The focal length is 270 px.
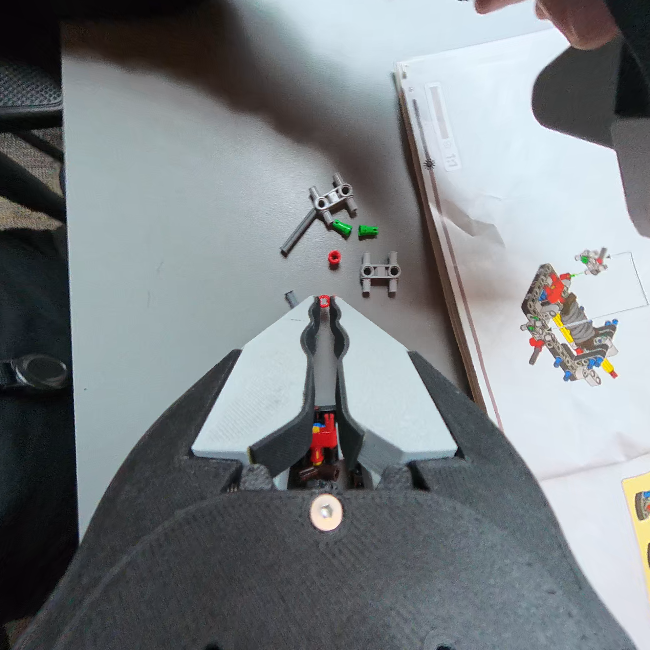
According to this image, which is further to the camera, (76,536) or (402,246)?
(76,536)

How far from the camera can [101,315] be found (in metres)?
0.17

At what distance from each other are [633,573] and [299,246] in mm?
292

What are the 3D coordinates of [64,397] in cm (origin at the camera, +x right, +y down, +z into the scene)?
(-19.2, 5.3, 20.1)

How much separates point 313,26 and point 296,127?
0.06 m

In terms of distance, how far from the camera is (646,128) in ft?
0.25

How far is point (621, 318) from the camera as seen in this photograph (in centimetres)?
16.4

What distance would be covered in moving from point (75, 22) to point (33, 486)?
0.960 ft

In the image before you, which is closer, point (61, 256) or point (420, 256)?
point (420, 256)

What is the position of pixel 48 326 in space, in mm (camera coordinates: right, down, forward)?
(-210, 1, 207)

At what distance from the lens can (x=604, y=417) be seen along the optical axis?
0.526 ft

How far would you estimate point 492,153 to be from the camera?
16.6cm

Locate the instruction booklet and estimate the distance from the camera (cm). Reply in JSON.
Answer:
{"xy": [528, 196], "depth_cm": 16.6}

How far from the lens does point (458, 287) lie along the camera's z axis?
16.2cm

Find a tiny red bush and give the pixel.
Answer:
[323, 303]

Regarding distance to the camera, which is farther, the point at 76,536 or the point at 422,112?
the point at 76,536

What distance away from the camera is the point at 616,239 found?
0.17m

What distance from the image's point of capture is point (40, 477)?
18.6 centimetres

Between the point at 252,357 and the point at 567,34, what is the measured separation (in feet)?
0.44
